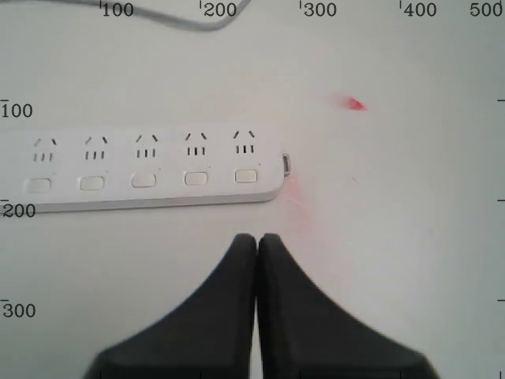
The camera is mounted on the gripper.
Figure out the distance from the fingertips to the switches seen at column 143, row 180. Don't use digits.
Twenty-three centimetres
